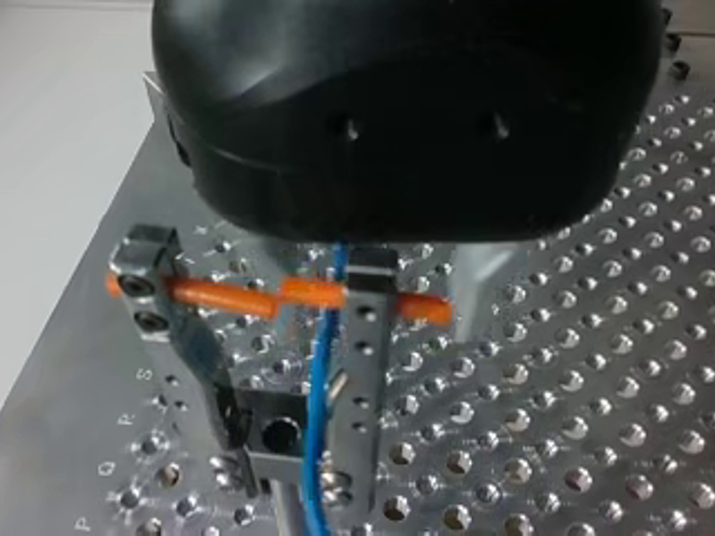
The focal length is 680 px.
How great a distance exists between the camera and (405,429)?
0.243m

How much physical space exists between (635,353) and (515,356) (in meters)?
0.046

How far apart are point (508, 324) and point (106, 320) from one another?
16.5 cm

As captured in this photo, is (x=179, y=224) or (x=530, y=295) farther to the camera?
(x=179, y=224)

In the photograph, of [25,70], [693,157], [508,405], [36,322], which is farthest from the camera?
[25,70]

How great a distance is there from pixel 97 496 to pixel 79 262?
0.116 metres

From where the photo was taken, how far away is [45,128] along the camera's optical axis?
39.8 cm

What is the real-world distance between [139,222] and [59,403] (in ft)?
0.324

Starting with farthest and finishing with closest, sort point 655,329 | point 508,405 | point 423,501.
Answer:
point 655,329, point 508,405, point 423,501

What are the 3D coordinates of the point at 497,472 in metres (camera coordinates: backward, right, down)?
(-0.233, 0.048, 0.070)

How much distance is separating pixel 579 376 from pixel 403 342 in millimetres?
67

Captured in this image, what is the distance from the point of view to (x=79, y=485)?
23.2cm

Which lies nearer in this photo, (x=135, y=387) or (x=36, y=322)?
(x=135, y=387)

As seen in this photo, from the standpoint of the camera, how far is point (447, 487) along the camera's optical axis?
229 mm

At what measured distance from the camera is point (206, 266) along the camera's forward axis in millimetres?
296

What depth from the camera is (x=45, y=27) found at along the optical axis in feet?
1.572

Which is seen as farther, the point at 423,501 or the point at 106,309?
the point at 106,309

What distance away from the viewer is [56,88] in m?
0.426

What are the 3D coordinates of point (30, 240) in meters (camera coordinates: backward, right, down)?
(-0.336, -0.164, -0.014)

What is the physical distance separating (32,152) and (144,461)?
8.96 inches

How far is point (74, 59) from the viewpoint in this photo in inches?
17.70

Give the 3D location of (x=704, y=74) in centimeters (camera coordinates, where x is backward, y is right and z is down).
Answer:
(-39.7, 19.6, -10.9)

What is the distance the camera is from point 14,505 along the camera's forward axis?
228 mm
